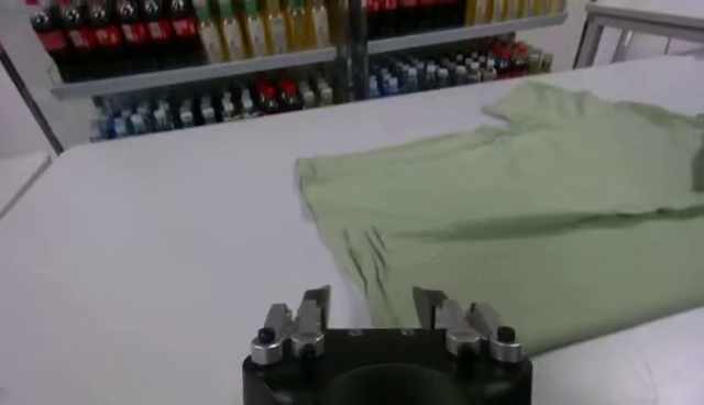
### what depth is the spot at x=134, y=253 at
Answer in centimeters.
37.1 cm.

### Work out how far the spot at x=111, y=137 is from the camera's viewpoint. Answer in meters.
1.210 m.

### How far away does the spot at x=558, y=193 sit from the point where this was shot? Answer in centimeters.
40.5 cm.

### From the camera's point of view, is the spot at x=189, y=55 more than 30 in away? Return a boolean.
True

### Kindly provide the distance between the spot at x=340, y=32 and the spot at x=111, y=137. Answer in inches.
33.4 in.

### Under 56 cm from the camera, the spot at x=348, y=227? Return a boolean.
True

